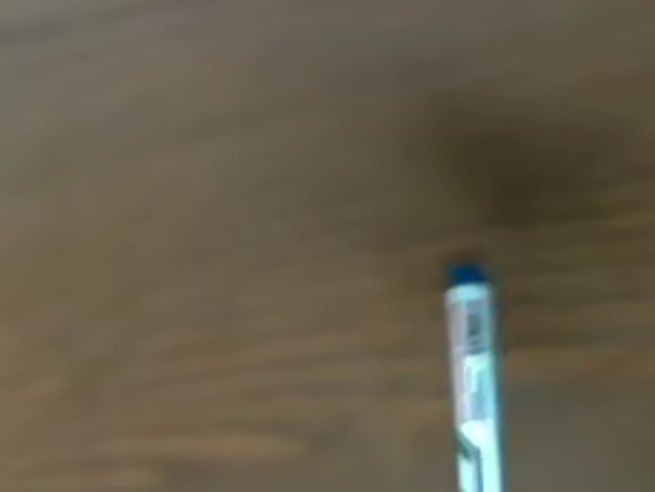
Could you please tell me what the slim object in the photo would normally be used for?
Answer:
It looks like a pen or marker, which is normally used for writing or drawing.
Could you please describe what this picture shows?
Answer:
A blurry view of a brown, wood-grained surface with a slim, pale pen-like object with a dark blue end at the lower right.
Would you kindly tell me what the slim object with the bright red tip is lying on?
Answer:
Its tip is dark blue, not red; it appears to be on a brown wooden surface.
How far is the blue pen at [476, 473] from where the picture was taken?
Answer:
approximately 12.4 in
